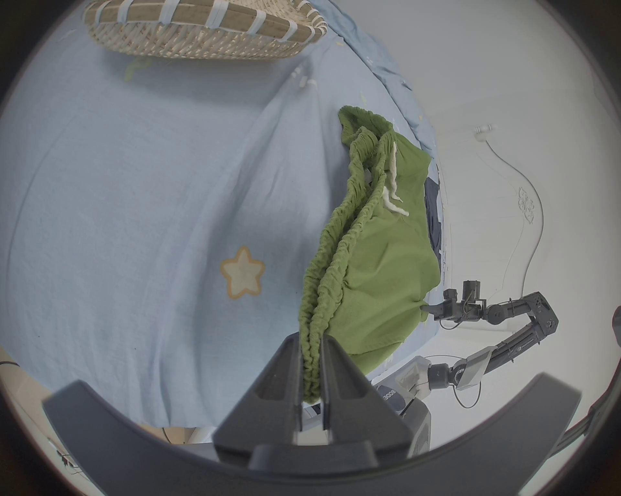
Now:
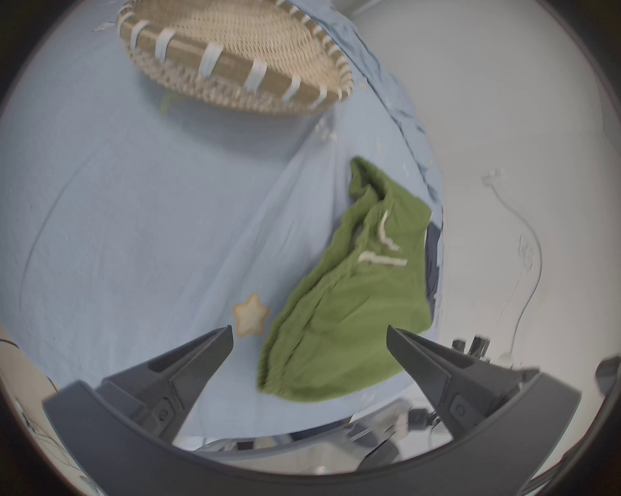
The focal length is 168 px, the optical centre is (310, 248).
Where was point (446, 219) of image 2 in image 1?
[442, 177]
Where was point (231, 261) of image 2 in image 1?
[211, 210]
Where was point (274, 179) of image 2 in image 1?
[252, 123]
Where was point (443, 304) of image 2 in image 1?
[447, 261]
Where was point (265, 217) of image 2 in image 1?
[246, 162]
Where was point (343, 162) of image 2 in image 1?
[329, 111]
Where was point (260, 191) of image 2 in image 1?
[238, 135]
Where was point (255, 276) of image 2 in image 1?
[242, 227]
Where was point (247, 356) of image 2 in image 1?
[246, 323]
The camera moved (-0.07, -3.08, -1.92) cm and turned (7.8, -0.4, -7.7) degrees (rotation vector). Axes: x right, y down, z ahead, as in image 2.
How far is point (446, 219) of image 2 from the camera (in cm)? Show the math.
Match in image 1: (442, 177)
Lens distortion: too large to triangulate
Depth by eye ≈ 101.6 cm
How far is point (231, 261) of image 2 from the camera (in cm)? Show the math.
Match in image 1: (211, 210)
Lens distortion: too large to triangulate
Depth by eye ≈ 12.8 cm
